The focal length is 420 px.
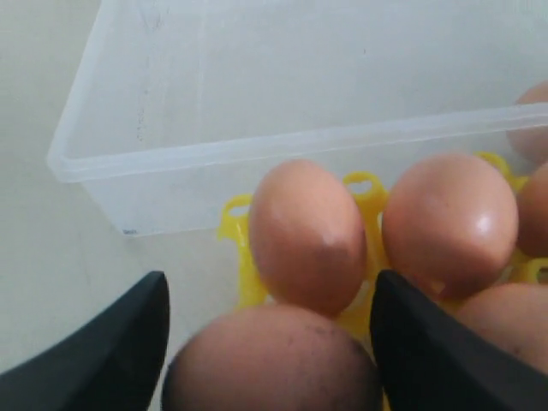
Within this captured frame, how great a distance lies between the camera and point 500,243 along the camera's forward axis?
0.128 meters

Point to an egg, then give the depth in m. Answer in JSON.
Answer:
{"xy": [270, 360], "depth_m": 0.088}

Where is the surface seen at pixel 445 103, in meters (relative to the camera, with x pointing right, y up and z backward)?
(0.105, 0.052, -0.258)

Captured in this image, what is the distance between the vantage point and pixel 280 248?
5.41 inches

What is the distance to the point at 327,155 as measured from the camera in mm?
168

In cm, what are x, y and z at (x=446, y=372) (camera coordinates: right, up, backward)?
(3.0, -3.2, -7.3)

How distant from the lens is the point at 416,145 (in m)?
0.170

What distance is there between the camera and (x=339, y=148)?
0.528 feet

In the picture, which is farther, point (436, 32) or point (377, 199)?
point (436, 32)

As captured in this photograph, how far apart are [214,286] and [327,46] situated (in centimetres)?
19.9

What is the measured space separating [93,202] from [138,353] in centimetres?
16.7

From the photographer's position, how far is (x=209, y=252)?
0.210 m

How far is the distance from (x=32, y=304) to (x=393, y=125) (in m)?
0.183

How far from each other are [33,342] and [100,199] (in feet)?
0.232

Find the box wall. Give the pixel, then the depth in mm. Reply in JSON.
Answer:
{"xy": [257, 150], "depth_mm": 162}

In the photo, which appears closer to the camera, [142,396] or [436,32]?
[142,396]

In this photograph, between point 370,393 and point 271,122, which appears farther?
point 271,122

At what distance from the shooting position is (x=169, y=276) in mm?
203

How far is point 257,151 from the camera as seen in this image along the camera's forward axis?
0.533 feet
